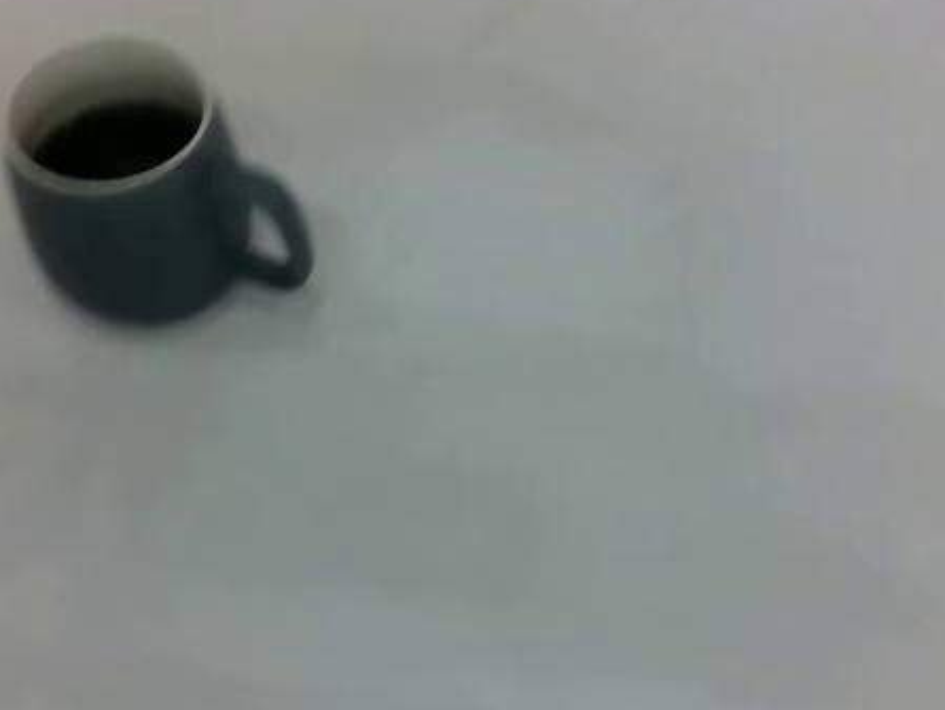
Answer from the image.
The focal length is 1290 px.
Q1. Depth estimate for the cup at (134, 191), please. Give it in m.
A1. 0.509m.

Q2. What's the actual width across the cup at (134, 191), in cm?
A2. It's about 8.9cm across.

